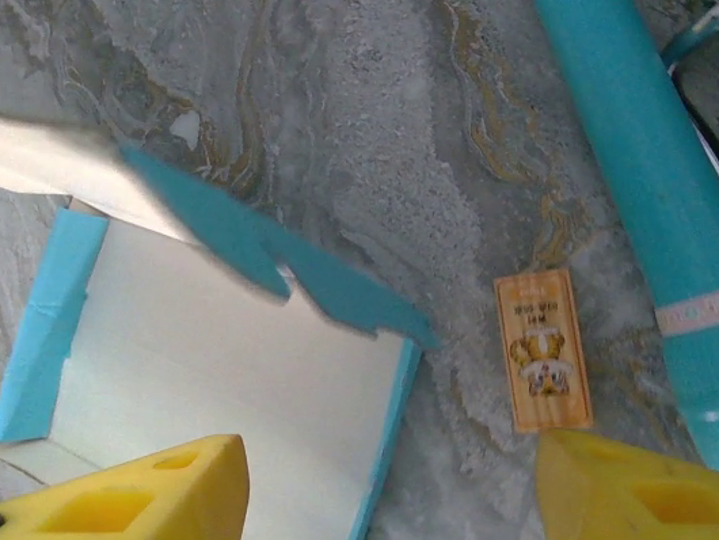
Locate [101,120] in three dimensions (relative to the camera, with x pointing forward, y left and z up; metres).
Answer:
(0.311, 0.150, 0.087)

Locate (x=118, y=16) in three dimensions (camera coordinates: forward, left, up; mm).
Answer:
(312, 141, 149)

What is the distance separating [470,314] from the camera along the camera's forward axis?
22.5 centimetres

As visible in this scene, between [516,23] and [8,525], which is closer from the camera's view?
[8,525]

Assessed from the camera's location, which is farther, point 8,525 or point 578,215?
point 578,215

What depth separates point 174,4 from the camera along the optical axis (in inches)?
11.69

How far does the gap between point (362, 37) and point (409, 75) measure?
0.032 meters

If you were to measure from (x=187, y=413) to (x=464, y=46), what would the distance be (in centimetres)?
22.3

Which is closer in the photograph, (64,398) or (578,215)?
(578,215)

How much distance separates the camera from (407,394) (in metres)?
0.232

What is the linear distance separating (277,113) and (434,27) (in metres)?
0.087

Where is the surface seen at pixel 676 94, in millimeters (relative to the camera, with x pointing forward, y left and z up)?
(176, -110, 61)

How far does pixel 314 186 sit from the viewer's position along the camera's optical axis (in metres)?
0.256

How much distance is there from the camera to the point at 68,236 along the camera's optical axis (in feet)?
0.971

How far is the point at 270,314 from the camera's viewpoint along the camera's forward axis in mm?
261

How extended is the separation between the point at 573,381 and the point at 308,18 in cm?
21.1

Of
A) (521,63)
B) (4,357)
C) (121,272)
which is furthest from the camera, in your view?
(4,357)

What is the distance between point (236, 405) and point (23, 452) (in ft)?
0.483

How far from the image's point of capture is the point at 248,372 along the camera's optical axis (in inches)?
10.37

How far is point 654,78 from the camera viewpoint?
0.175 meters

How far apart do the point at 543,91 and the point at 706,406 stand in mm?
136

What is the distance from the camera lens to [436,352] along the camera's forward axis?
229mm

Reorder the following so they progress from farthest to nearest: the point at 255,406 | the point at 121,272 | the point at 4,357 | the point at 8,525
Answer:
1. the point at 4,357
2. the point at 121,272
3. the point at 255,406
4. the point at 8,525
